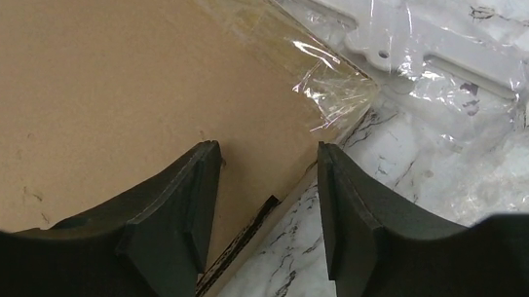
Question: Left or right: where is the cardboard at pixel <122, 50> relative to the jaws?
Answer: left

Question: By how much should the gripper move forward to bring its tips level with the cardboard at pixel <122, 50>? Roughly is fine.
Answer: 0.05 metres

